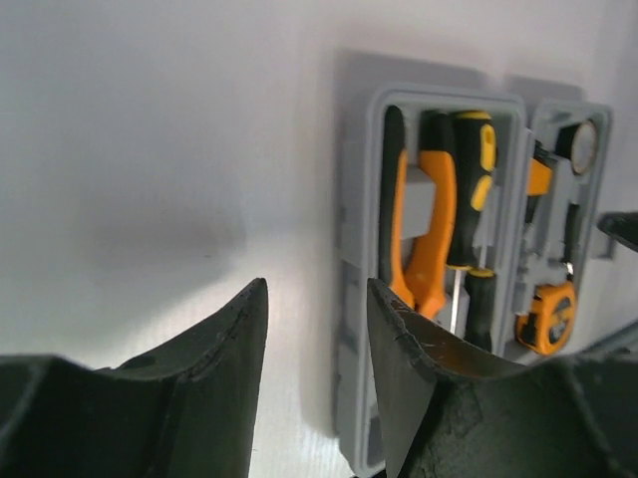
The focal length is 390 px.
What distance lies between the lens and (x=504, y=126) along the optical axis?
0.709 feet

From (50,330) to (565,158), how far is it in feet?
1.031

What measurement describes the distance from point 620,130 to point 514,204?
22.5 cm

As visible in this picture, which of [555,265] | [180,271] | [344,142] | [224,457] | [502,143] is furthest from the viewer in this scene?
[555,265]

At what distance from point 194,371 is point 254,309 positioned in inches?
2.07

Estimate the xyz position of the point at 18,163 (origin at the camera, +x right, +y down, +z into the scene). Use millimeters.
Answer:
(-87, -22, 110)

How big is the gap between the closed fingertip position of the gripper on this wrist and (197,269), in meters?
0.046

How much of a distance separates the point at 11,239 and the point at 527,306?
30.6 cm

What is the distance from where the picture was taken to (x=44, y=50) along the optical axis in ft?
0.355

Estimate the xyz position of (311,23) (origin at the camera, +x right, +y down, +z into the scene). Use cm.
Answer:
(-0.4, -8.7, 15.4)

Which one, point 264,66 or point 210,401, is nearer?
point 210,401

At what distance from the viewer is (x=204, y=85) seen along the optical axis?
5.34 inches

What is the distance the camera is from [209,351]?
0.080m

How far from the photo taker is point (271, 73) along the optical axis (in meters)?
0.149

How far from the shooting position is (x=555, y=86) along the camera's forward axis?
27.5cm

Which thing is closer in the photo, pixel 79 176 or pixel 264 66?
pixel 79 176

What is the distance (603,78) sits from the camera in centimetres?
31.8

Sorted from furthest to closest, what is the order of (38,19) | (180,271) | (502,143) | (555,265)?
(555,265)
(502,143)
(180,271)
(38,19)

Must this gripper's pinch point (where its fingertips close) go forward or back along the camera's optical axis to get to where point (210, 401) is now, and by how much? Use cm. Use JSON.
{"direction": "back", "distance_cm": 7.7}

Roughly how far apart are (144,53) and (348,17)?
8.6 cm

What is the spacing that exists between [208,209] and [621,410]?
13.6 centimetres

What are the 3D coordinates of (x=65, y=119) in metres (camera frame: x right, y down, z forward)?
(-0.077, -0.036, 0.115)

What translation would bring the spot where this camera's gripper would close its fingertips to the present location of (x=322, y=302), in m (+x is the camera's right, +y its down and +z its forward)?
(0.002, 0.012, 0.041)

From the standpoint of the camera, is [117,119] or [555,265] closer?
[117,119]

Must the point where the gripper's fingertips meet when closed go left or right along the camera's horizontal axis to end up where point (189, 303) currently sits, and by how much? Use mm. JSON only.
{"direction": "left", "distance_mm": 49}

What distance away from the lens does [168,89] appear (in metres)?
0.129

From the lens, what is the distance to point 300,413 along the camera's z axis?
7.82 inches
